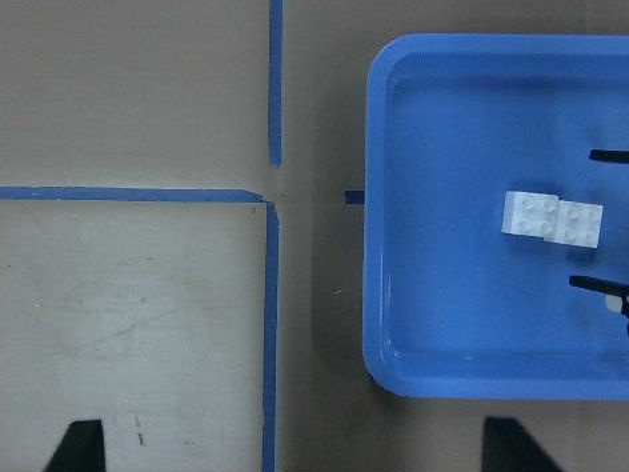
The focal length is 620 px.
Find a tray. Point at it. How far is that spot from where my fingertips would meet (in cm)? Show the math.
Where the fingertips would meet: at (296, 425), depth: about 16.0 cm
Tray: at (475, 314), depth: about 48.3 cm
Forward = object depth - fingertip depth = 48.3 - 16.0 = 32.3 cm
Right of the fingertips: about 16.5 cm
Down from the fingertips: about 2.9 cm
Distance = sqrt(forward^2 + right^2 + down^2) = sqrt(32.3^2 + 16.5^2 + 2.9^2) = 36.4 cm
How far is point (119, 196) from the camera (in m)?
0.490
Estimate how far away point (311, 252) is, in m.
0.487
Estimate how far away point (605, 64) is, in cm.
46.3
